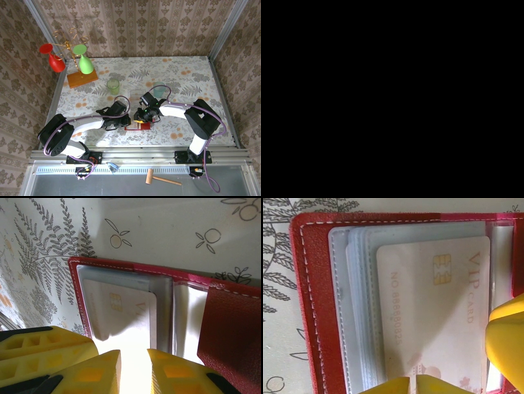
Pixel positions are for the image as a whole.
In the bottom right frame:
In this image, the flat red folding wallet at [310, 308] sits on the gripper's left.
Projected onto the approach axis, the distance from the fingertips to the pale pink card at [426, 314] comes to 1.4 centimetres.
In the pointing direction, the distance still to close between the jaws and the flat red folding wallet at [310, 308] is 0.6 centimetres.
